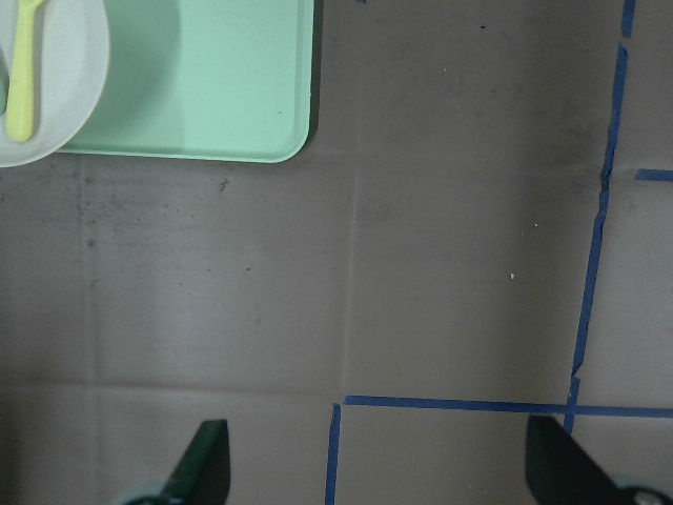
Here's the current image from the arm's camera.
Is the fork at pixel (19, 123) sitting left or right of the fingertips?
left
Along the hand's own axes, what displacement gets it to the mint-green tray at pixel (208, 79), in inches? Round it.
left by 5, up by 7 and forward by 11
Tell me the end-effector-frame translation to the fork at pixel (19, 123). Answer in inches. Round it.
left by 11, up by 6 and forward by 11
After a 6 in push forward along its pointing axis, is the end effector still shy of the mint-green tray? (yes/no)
Yes.
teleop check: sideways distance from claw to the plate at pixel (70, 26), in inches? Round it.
left by 10
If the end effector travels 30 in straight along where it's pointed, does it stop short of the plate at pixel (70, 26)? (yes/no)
No.
